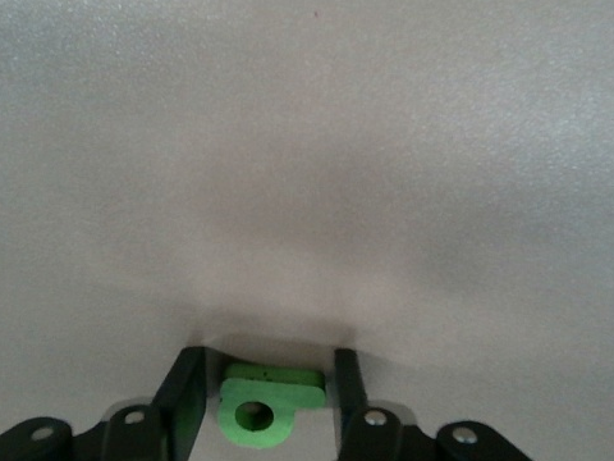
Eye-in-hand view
Which one's further back, the spot at (362, 14) or the small green letter at (264, 410)? The small green letter at (264, 410).
What's the range from the camera to the spot at (314, 188)? No need to be exact. Around 141mm.
Which object, the spot at (186, 56) or the spot at (214, 389), has more distance to the camera? The spot at (214, 389).
What's the distance to the spot at (438, 85) from the camera position? No need to be exact. Around 134mm.
How much distance separates the camera from the spot at (507, 95)? No need to be exact. Around 135mm.
Taking depth into account, what's the distance between the small green letter at (264, 410) and the spot at (507, 95)? No need to be exact. Around 118mm.
